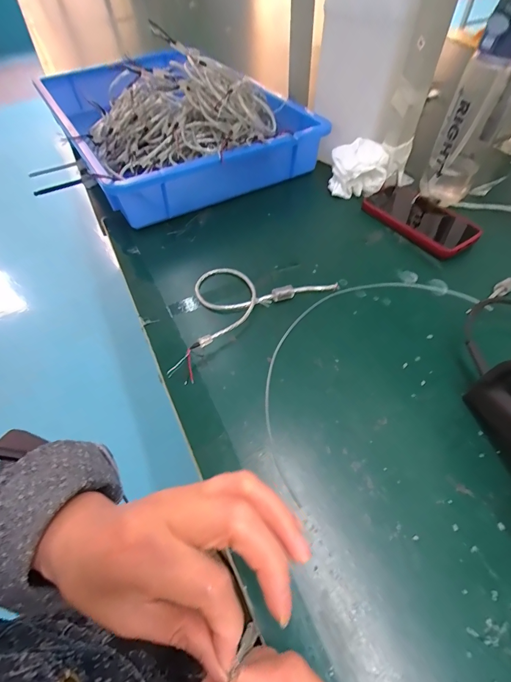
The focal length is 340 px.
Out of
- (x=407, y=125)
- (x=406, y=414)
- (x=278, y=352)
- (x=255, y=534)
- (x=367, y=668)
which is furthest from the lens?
(x=407, y=125)

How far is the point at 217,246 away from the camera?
52.2 cm

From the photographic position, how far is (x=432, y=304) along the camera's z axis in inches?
16.62

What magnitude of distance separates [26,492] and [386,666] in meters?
0.27

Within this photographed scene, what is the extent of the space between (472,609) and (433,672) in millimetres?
52

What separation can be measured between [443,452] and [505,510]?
6.2cm

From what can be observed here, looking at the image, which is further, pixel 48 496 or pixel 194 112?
pixel 194 112

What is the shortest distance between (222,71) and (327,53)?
16.6 cm

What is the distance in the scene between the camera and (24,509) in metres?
0.20

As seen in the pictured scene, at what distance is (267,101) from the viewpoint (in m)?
0.57

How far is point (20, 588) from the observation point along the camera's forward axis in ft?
0.61

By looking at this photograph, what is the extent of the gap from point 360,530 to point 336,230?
441mm

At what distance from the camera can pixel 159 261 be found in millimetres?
495

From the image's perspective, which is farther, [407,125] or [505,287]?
[407,125]

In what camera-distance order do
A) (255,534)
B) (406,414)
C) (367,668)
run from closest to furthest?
(255,534) → (367,668) → (406,414)

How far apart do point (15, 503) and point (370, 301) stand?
39.9cm

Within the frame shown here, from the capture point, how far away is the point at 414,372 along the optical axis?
1.207 ft

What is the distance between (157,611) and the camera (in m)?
0.16

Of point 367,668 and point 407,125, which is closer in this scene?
point 367,668

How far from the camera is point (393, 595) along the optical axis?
25.7 centimetres

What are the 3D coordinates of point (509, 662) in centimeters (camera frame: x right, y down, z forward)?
(17.8, 22.5, 23.5)

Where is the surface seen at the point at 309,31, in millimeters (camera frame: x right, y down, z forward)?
(94, -544, 590)

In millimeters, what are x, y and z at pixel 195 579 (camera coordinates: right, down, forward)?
(-26, 102, 143)
